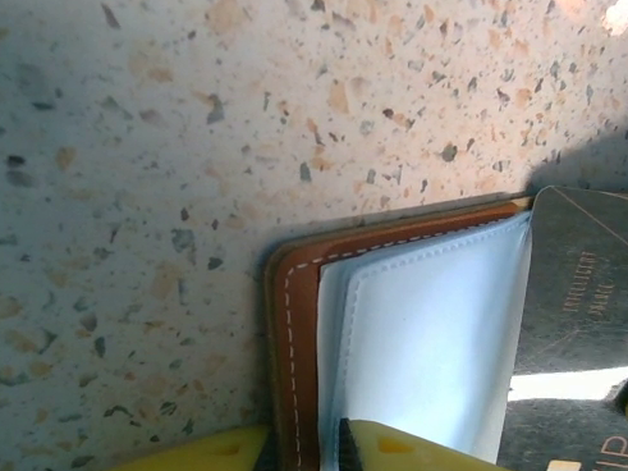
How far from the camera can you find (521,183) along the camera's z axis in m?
0.107

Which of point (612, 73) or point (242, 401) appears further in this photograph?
point (612, 73)

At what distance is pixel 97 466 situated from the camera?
2.79 inches

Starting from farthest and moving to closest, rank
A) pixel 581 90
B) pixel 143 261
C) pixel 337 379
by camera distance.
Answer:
pixel 581 90, pixel 337 379, pixel 143 261

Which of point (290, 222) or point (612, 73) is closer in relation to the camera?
point (290, 222)

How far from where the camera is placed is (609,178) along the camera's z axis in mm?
127

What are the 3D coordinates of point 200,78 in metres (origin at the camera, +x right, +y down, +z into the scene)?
(-0.014, -0.019, 0.063)

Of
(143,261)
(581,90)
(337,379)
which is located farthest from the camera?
(581,90)

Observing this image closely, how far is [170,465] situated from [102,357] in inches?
0.73

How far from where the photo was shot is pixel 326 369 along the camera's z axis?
0.084 meters

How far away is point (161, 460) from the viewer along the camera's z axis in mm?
71

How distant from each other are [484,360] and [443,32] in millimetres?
70

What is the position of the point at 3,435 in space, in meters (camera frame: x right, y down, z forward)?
(-0.041, 0.026, 0.062)

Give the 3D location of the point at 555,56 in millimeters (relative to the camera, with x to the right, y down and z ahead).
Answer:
(47, -35, 100)

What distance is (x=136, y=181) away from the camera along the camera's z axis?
0.062 meters

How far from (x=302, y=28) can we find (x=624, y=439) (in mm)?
127

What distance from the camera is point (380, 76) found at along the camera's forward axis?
3.07 inches

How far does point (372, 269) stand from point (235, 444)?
3.5 cm

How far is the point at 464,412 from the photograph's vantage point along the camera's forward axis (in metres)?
0.114

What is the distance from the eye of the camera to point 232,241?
72 millimetres

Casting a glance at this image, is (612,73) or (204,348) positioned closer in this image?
(204,348)

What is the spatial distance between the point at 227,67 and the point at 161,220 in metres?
0.021
